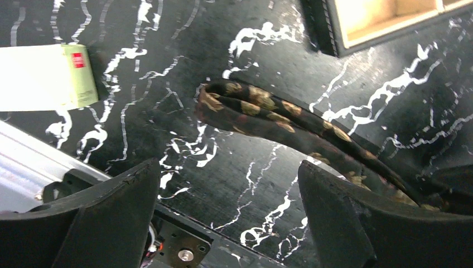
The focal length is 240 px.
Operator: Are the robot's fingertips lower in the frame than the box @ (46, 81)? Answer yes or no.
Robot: Yes
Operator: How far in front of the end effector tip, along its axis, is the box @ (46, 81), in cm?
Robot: 8.6 cm
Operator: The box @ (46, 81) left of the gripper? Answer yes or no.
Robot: Yes
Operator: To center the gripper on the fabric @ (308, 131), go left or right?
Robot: Right
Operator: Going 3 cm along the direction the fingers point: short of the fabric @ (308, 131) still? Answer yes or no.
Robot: Yes
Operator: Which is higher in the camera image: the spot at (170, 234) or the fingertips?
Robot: The fingertips
